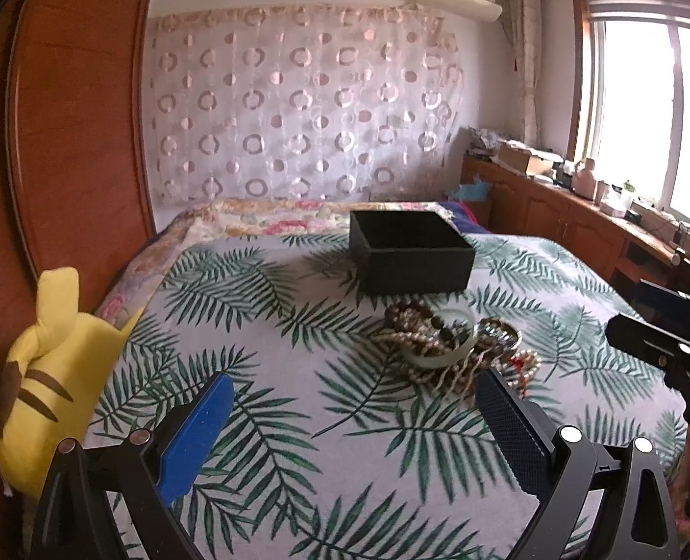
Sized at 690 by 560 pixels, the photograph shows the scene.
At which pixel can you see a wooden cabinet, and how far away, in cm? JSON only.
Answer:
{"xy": [577, 219], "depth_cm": 118.0}

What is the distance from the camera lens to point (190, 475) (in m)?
0.068

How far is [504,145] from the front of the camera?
1.695m

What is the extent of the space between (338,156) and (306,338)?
6.590 ft

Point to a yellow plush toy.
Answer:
(47, 371)

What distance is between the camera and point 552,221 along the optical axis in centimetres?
135.8

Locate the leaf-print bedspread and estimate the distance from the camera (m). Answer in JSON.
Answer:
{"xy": [268, 376], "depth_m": 0.233}

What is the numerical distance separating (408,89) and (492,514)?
90.85 inches

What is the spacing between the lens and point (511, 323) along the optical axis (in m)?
0.294

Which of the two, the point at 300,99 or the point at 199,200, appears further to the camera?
the point at 199,200

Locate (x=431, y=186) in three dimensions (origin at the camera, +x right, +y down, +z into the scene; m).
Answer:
(0.671, -0.741, 2.224)

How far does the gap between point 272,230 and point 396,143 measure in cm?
132.9

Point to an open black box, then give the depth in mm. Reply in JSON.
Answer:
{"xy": [410, 261], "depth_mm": 311}

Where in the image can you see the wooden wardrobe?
(62,151)

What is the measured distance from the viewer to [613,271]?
0.975m

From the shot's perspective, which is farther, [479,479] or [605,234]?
[605,234]

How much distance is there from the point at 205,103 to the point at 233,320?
2.064 m

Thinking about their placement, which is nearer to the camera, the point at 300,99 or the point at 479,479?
the point at 479,479

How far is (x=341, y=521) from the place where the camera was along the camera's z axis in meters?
0.136

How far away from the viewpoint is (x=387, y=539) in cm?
12.5

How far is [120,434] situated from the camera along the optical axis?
16.2 cm

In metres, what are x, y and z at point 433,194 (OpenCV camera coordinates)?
(0.705, -0.686, 2.267)
